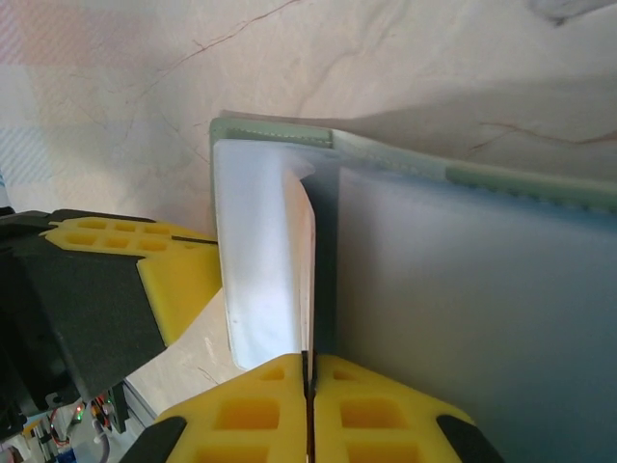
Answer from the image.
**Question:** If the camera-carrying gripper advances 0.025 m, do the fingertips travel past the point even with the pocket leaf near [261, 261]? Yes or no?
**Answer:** no

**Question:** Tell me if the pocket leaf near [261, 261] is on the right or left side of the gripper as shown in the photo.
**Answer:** left

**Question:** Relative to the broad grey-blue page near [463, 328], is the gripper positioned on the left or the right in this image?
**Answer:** left

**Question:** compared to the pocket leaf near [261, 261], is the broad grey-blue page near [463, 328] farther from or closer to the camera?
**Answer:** closer

